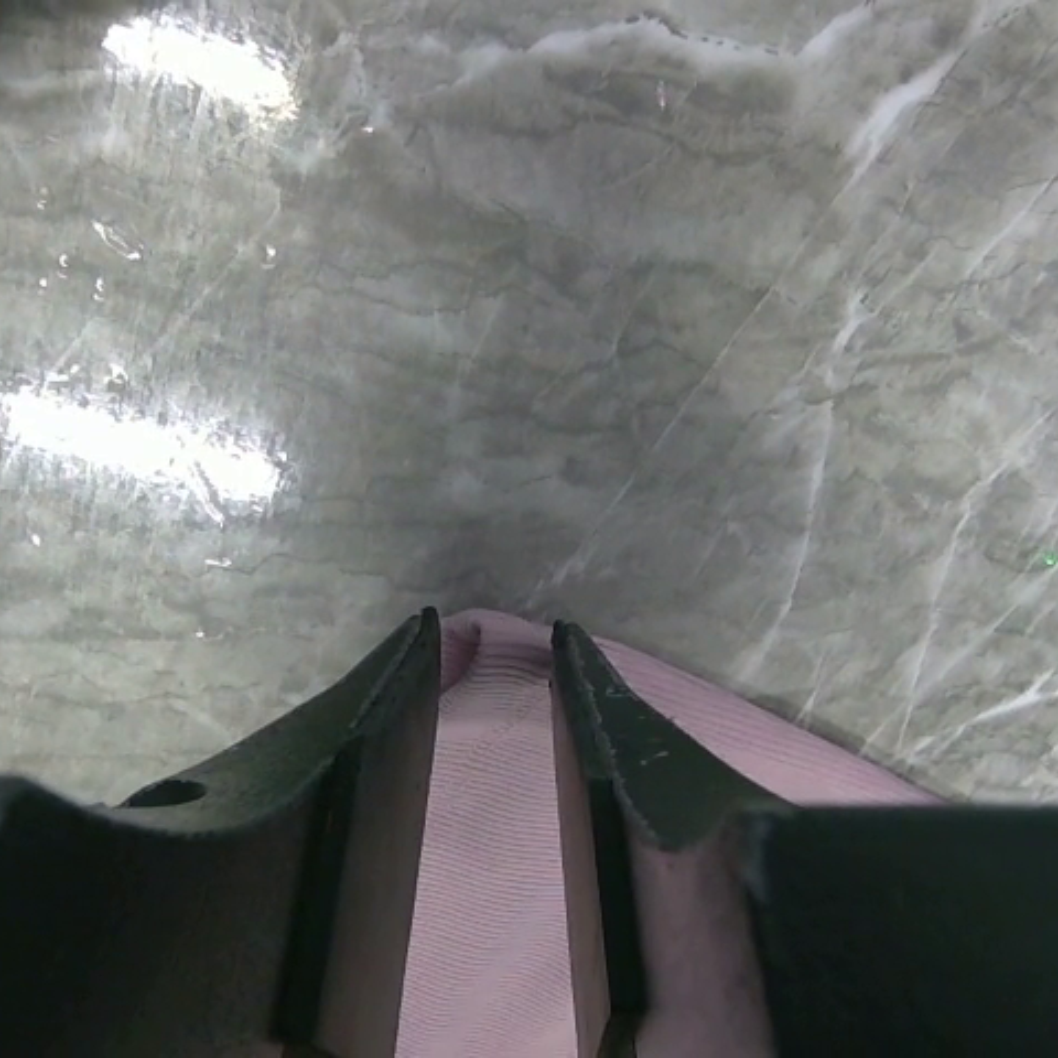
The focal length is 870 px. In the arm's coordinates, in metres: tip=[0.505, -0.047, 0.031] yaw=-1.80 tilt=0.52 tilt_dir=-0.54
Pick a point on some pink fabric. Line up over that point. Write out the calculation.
Pink fabric: pixel (490, 970)
Where the gripper would land: (483, 598)
Offset right in the image ≈ 0.001 m
Offset up in the image ≈ -0.100 m
Image right, in the arm's axes = (cos(yaw), sin(yaw)) = (cos(-1.80), sin(-1.80)) = (-0.227, -0.974)
Image up, in the arm's axes = (-sin(yaw), cos(yaw)) = (0.974, -0.227)
Move = offset right · image right + offset up · image up = 0.001 · (-0.227, -0.974) + (-0.100) · (0.974, -0.227) = (-0.098, 0.022) m
New position = tip + move = (0.505, -0.047) + (-0.098, 0.022) = (0.407, -0.025) m
Distance to move = √((-0.098)² + 0.022²) = 0.100 m
Lined up to begin with (within 0.02 m)? 0.100 ≥ 0.02, so no
